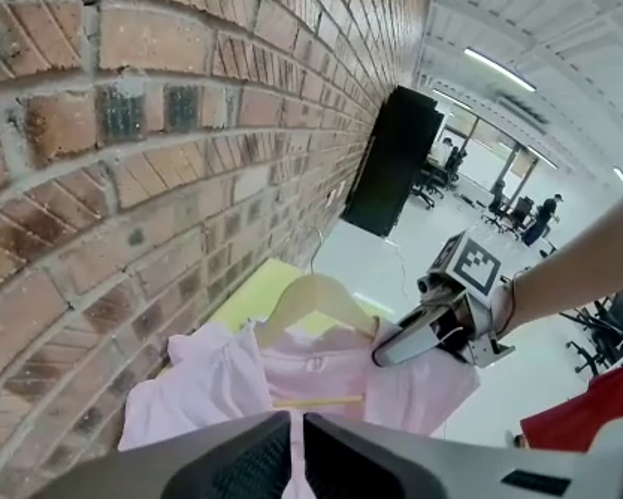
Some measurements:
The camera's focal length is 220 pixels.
Seen from the camera, the point at (422, 374) lies at a depth of 9 in.
Seen from the camera, the point at (459, 304) lies at a depth of 9 in.
Seen from the camera, the point at (348, 217) lies at a depth of 77 in.
Seen from the camera, the point at (323, 162) lies at a depth of 31 in.
Seen from the camera, the point at (454, 326) lies at a depth of 9 in.
Seen from the camera, the point at (114, 205) lies at a depth of 6 in.
